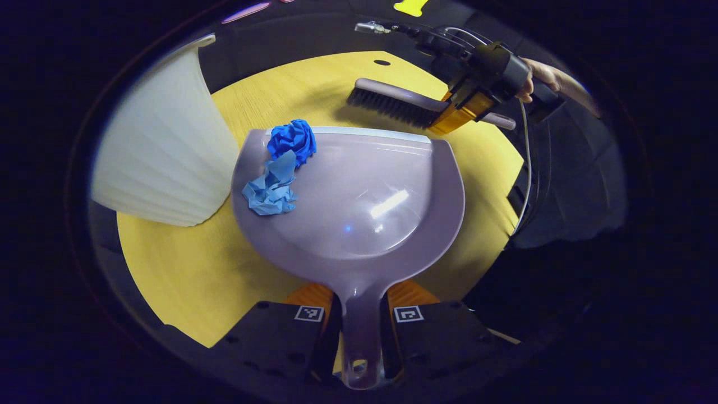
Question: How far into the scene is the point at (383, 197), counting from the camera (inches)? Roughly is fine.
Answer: 6in.

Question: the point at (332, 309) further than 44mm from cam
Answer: Yes.

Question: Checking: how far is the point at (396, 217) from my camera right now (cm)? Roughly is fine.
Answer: 16cm.

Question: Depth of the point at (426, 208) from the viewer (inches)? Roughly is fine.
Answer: 6in.

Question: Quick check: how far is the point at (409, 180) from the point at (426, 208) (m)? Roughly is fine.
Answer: 0.03m.

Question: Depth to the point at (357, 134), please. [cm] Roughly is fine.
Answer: 15cm.

